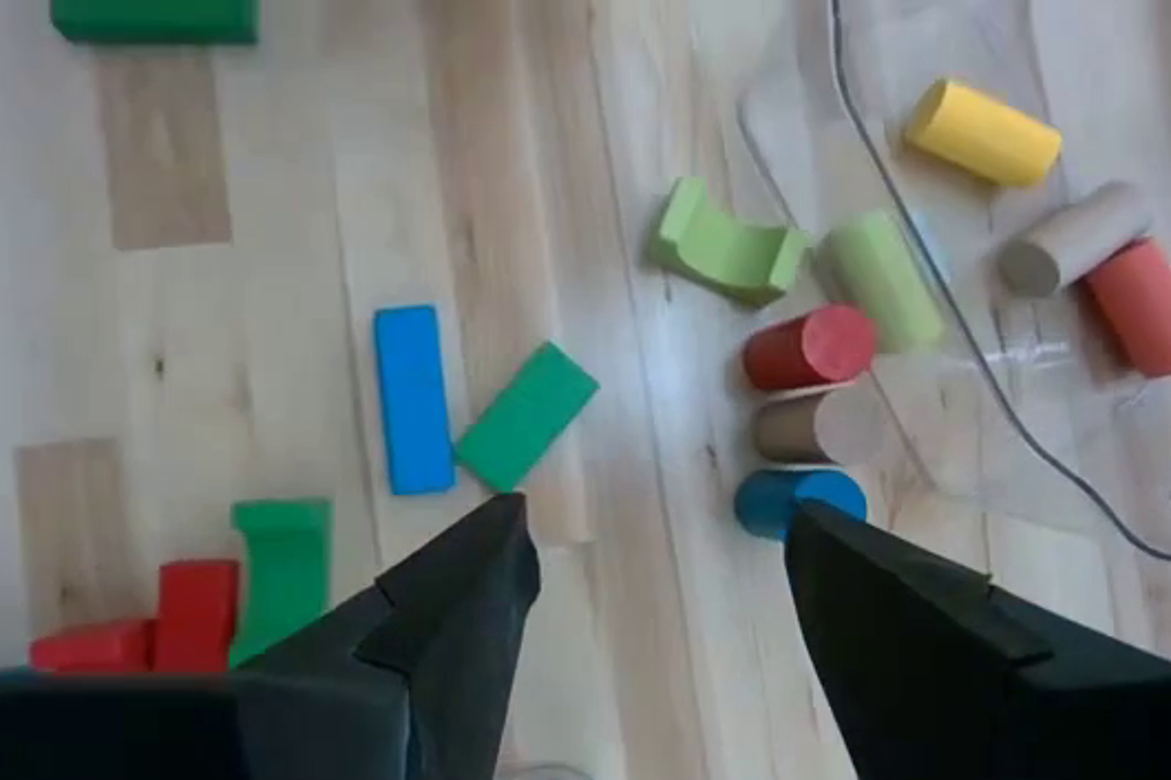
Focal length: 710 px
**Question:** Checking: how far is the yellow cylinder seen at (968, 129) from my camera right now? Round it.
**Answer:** Depth: 12 in.

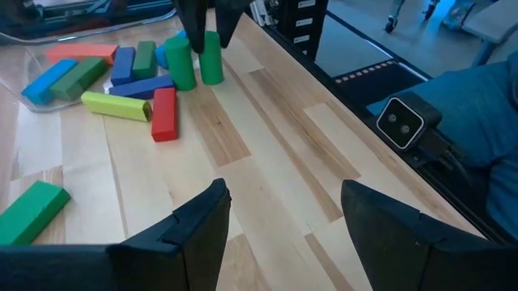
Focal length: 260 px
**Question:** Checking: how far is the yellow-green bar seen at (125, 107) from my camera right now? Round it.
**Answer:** Depth: 11 in.

